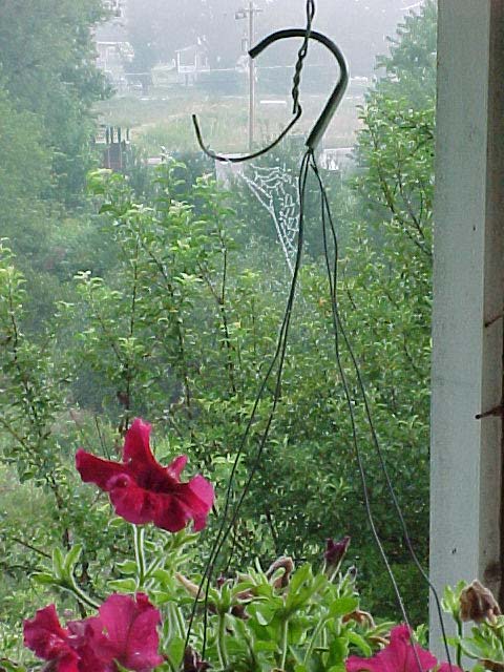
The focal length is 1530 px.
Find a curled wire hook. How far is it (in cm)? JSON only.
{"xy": [298, 111], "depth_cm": 77.6}
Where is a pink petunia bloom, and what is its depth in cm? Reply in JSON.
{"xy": [99, 637], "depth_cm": 75.0}
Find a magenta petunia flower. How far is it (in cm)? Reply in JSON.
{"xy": [148, 484], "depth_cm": 78.3}
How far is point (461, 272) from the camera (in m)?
1.023
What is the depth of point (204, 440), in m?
1.172
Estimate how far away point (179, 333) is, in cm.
116.2
